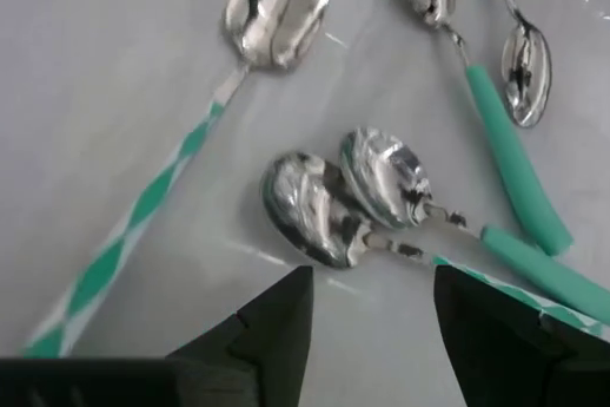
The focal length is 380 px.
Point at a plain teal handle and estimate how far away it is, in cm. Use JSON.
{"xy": [544, 228], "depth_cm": 19.8}
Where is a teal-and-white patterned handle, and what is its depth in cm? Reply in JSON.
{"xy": [55, 335], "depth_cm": 11.1}
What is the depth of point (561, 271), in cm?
19.8
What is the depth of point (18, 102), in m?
0.127
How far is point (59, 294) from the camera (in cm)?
12.2
